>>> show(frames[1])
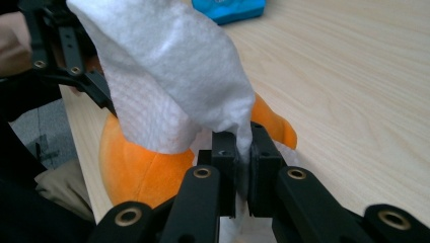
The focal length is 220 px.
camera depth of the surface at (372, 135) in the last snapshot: 8 inches
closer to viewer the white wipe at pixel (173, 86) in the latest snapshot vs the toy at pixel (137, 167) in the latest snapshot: the white wipe
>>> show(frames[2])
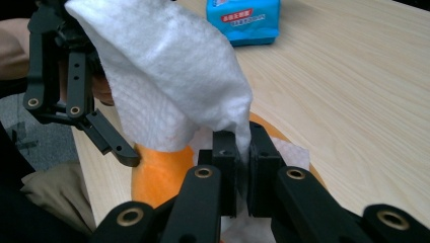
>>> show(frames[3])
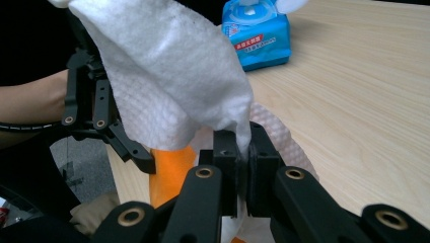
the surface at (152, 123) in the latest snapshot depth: 3 inches
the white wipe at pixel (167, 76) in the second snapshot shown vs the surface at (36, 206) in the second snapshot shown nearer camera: the white wipe at pixel (167, 76) in the second snapshot shown
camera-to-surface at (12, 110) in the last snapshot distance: 11 inches
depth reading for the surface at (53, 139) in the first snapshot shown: 50 inches
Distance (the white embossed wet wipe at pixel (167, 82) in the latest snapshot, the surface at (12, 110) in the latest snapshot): 12 inches
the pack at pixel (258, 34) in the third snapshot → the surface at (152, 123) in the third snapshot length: 12 inches
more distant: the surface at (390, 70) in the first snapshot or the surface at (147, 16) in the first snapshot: the surface at (390, 70) in the first snapshot
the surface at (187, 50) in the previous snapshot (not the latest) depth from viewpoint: 3 inches
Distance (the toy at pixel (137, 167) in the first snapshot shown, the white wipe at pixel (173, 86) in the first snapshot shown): 2 inches
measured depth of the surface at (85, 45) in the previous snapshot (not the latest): 6 inches
